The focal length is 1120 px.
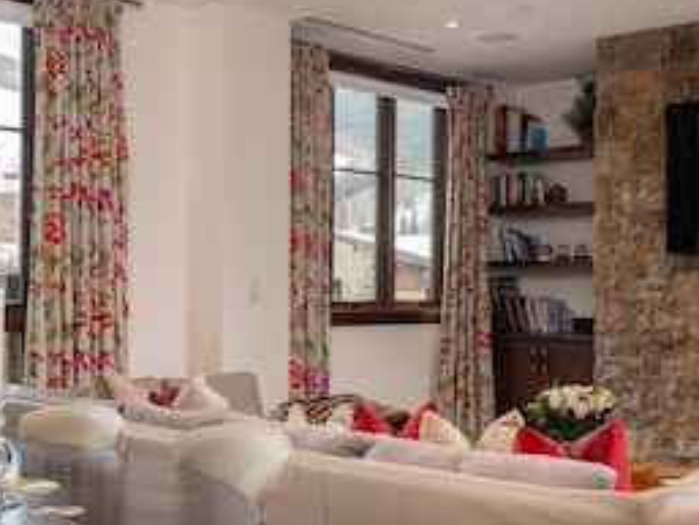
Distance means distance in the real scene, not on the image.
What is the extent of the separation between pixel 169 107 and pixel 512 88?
324cm

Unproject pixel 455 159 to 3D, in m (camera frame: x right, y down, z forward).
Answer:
(0.72, -0.71, 7.77)

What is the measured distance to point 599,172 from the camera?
6.85m

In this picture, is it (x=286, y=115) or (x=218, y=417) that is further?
(x=286, y=115)

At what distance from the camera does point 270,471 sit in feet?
9.08

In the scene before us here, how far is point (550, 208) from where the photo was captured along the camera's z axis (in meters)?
7.78

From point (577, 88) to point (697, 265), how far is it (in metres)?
1.94

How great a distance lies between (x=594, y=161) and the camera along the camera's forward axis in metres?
7.37

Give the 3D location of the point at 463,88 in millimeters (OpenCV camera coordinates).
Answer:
(785, -1207, 7886)

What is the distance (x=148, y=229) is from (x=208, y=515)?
3.69m

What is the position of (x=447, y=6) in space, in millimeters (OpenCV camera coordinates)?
(514, -1358, 6044)

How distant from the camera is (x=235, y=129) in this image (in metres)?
5.95

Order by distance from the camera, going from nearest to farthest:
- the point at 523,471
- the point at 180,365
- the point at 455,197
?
the point at 523,471
the point at 180,365
the point at 455,197

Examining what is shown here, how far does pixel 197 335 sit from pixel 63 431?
2611 mm

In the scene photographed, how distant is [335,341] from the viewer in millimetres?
7094

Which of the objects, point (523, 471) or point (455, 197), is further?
point (455, 197)

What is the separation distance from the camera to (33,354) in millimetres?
5202

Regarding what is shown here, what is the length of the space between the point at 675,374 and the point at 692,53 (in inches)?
71.8

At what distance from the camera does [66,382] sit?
207 inches

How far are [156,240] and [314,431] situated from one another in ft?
8.47

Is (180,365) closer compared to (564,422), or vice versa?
(564,422)

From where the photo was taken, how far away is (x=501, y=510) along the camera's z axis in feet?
9.41

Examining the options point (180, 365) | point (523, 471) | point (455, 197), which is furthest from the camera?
point (455, 197)
